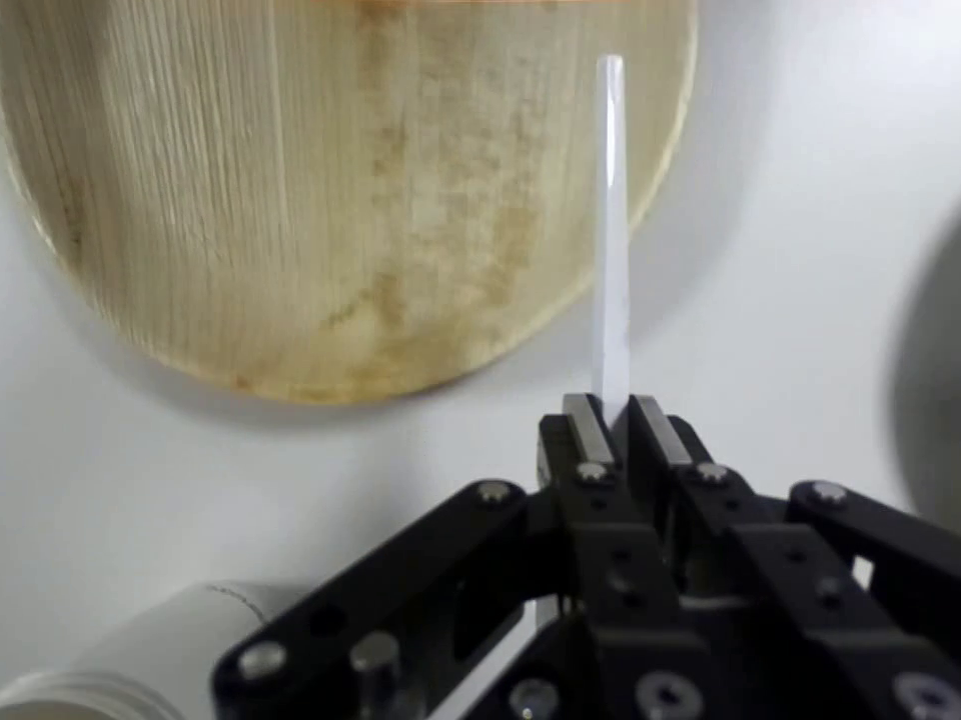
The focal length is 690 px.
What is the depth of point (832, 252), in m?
0.26
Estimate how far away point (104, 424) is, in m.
0.28
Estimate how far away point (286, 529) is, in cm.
27.9
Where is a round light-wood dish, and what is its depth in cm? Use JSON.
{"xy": [301, 163], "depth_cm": 26.1}
